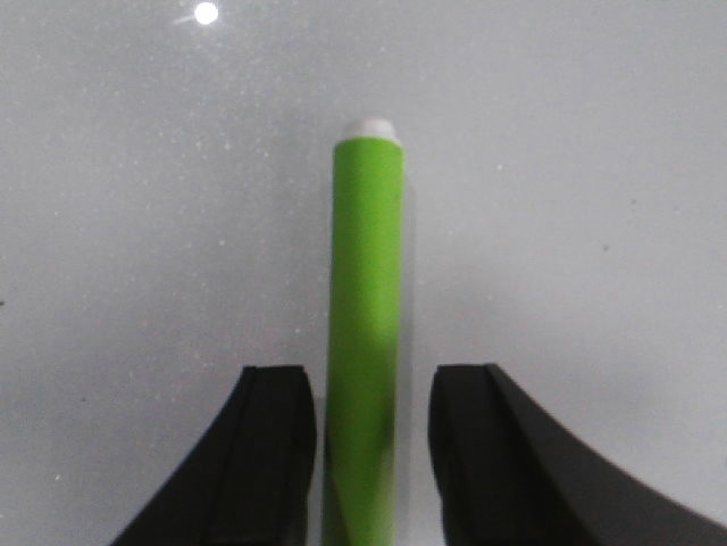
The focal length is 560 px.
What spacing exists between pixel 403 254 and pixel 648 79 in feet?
0.253

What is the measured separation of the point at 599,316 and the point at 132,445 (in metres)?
0.120

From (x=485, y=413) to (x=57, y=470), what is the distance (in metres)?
0.107

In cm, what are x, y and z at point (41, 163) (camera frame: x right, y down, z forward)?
(-8.1, -2.5, 14.4)

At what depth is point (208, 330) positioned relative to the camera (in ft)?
0.460

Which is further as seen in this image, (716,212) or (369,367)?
(716,212)

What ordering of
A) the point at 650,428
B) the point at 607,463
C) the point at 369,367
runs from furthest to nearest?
the point at 650,428
the point at 369,367
the point at 607,463

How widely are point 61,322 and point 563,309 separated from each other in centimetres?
12.5

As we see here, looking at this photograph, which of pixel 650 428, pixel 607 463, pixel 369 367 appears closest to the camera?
pixel 607 463

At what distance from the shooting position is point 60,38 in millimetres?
147

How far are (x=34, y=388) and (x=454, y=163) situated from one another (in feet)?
0.389

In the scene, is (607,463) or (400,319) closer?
(607,463)

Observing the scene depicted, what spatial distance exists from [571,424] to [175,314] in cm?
10.2

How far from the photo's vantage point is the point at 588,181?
14.3cm

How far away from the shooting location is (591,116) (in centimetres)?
14.4

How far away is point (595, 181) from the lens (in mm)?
143

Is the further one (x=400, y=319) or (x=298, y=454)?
(x=400, y=319)

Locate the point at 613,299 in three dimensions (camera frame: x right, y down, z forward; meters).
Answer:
(0.063, 0.010, 0.141)

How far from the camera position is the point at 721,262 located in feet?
0.464

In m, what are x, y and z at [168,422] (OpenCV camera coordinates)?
(-0.047, 0.040, 0.139)

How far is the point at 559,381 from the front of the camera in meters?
0.139

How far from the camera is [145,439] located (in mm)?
138

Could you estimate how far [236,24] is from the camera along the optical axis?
146 millimetres
